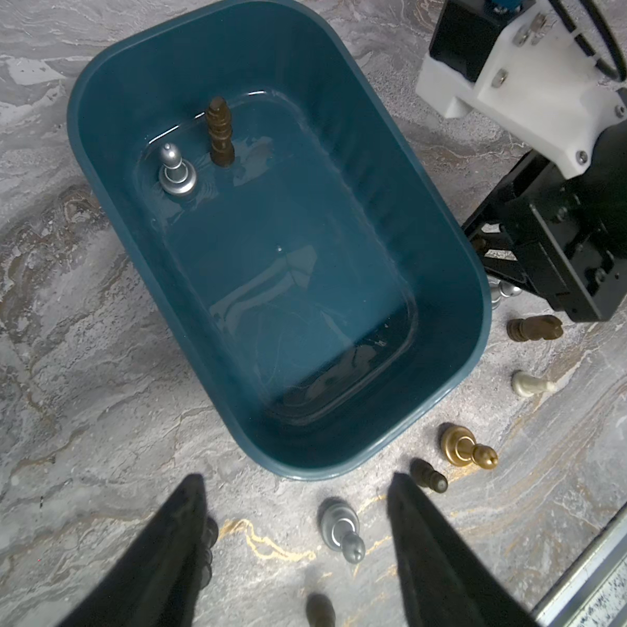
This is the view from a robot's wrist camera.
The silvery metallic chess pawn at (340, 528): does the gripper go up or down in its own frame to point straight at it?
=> Move the gripper down.
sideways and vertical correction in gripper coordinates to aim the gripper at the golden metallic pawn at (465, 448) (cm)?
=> It's 11.0 cm to the right and 10.1 cm down.
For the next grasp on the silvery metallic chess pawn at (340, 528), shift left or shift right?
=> Confirmed: right.
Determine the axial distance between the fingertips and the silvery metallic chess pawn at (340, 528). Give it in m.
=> Looks like 0.069 m.
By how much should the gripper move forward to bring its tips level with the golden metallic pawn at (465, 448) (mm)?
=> 104 mm forward.
